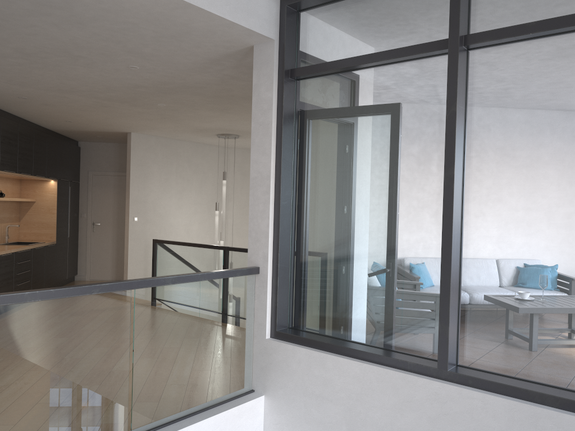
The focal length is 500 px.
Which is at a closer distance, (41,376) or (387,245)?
(41,376)

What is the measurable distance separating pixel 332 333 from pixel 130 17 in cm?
243

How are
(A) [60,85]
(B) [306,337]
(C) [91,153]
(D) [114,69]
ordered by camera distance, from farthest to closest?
(C) [91,153]
(A) [60,85]
(D) [114,69]
(B) [306,337]

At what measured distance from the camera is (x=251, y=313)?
3.53 meters

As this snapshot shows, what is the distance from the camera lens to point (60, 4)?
117 inches

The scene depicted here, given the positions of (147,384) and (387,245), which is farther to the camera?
(387,245)

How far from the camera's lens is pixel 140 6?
296cm

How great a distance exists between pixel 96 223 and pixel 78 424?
303 inches

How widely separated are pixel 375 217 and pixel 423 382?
1.02m

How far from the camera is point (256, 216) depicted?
11.7 feet

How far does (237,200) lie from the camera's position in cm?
998

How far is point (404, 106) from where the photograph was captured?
9.98ft

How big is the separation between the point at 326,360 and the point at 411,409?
609 mm

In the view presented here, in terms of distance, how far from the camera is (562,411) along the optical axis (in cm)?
236

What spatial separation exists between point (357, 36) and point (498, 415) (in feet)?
7.82

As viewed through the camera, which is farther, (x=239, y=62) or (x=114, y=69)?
(x=114, y=69)

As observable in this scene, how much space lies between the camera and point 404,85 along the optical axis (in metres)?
3.05

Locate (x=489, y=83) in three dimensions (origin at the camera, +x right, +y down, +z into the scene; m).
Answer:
(1.11, -0.72, 2.72)

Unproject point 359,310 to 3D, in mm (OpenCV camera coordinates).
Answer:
(468, 614, 3229)

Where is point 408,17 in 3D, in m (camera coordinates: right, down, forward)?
(0.74, -1.20, 3.03)

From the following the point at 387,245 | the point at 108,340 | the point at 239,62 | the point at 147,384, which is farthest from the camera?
the point at 239,62

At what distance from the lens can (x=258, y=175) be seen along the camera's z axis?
3568 mm

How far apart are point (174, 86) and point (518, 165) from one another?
135 inches
